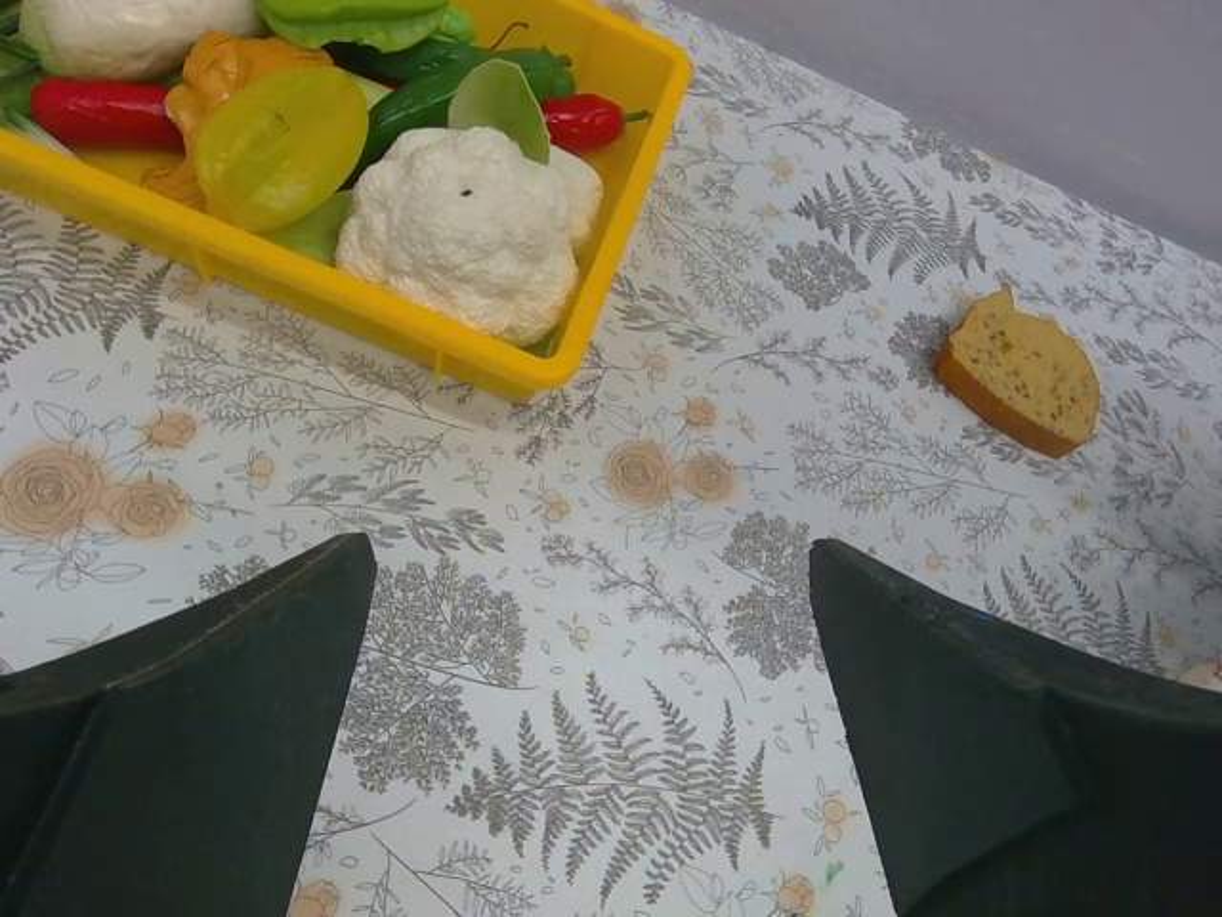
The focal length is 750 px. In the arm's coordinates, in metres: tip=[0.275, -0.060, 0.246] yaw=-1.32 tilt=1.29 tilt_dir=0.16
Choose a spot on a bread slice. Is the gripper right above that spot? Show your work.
Bread slice: pixel (1007, 363)
Going straight down, the gripper lands at: (448, 684)
Gap right in the picture ≈ 0.333 m
Gap up in the picture ≈ 0.207 m
Picture right, in the arm's axes = (cos(yaw), sin(yaw)) = (cos(-1.32), sin(-1.32)) = (0.248, -0.969)
Picture up, in the arm's axes = (-sin(yaw), cos(yaw)) = (0.969, 0.248)
Move = gap right · picture right + gap up · picture up = 0.333 · (0.248, -0.969) + 0.207 · (0.969, 0.248) = (0.283, -0.271) m
Goal = tip + move = (0.275, -0.060) + (0.283, -0.271) = (0.558, -0.331) m
Distance to move = √(0.283² + (-0.271)²) = 0.392 m
Lined up (within 0.02 m)? 0.392 ≥ 0.02, so no
